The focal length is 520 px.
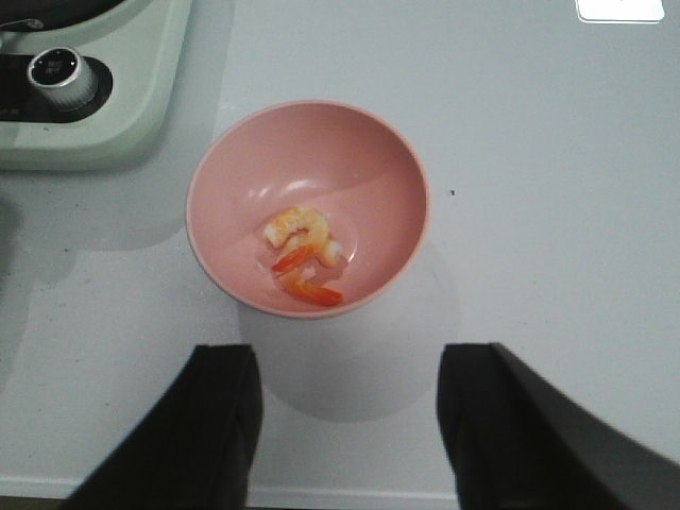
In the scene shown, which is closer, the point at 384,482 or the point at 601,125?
the point at 384,482

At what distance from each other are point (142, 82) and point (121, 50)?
0.102 ft

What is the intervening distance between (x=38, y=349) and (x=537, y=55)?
398 millimetres

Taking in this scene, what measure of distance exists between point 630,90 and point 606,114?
30mm

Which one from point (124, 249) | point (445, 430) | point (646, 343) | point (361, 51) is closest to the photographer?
point (445, 430)

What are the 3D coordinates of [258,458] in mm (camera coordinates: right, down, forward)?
(-43, 119, 290)

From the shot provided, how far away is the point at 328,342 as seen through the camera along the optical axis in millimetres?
316

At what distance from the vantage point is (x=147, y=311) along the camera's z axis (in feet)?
1.075

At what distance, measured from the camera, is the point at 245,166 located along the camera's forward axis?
32.1 cm

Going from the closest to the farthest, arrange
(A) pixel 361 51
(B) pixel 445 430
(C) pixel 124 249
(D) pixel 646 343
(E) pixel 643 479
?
(E) pixel 643 479 < (B) pixel 445 430 < (D) pixel 646 343 < (C) pixel 124 249 < (A) pixel 361 51

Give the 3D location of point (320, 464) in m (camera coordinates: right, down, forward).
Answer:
(-0.009, 0.122, 0.289)

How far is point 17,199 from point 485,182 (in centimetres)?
32.0

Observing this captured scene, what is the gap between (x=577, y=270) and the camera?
0.329 meters

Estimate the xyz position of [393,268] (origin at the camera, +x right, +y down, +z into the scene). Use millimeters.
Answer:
(31, 14, 285)

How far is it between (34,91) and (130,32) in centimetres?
7.0

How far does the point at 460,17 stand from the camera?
0.417 metres

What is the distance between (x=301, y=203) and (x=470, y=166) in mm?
120

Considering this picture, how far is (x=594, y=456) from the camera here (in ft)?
0.238

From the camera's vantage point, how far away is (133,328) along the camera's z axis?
32.3 centimetres

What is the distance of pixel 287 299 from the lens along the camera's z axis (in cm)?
30.9

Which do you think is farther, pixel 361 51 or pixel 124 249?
pixel 361 51

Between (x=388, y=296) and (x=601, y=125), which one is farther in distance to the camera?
(x=601, y=125)

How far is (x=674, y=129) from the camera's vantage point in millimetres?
368
